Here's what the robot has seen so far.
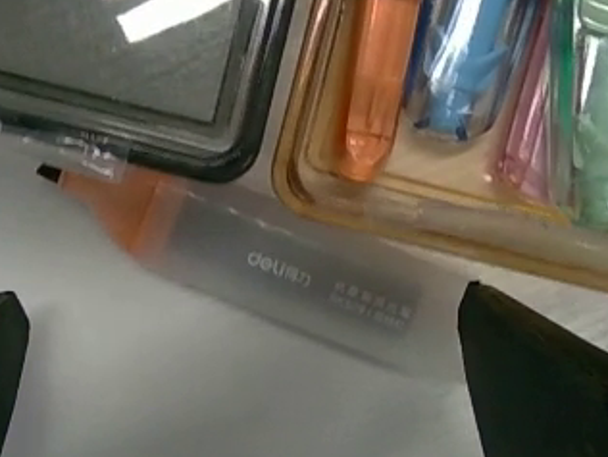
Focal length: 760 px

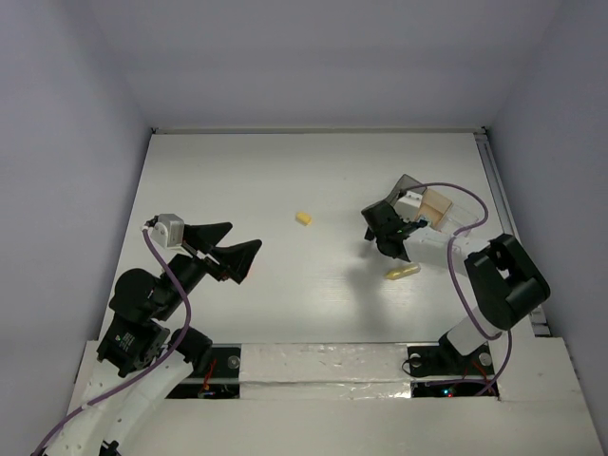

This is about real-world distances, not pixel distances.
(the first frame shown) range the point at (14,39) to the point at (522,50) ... 4.4 in
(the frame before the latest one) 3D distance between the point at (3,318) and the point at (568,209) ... 4.3 in
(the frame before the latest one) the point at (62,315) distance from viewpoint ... 6.8 in
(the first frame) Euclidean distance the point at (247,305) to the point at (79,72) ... 2.5 in
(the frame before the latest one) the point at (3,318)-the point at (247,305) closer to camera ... the point at (3,318)
